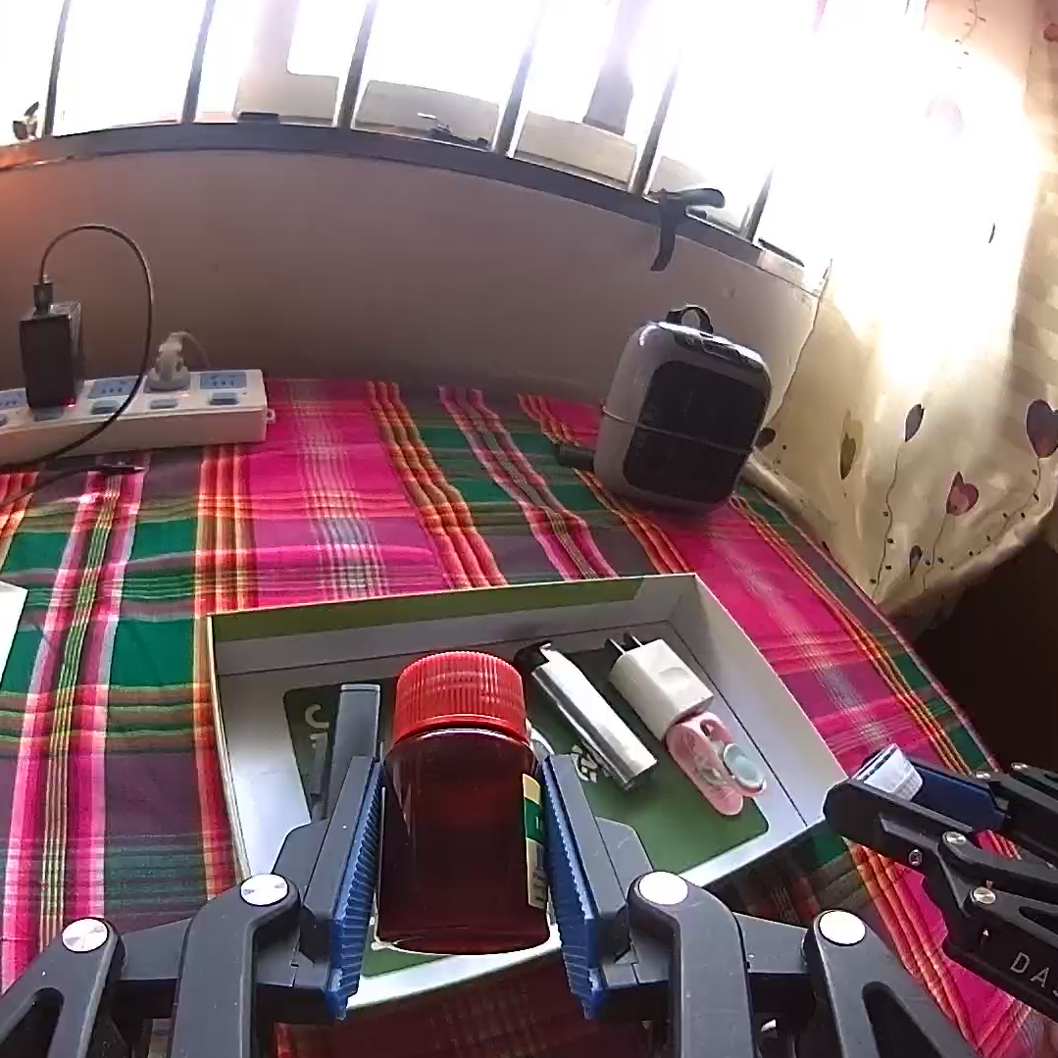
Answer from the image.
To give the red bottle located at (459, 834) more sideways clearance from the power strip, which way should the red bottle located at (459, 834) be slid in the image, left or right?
right
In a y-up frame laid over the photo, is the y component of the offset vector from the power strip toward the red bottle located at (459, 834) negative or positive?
negative
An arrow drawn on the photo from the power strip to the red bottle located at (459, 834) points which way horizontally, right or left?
right
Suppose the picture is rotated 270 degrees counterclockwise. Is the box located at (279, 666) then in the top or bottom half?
top
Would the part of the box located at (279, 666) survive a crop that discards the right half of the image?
yes
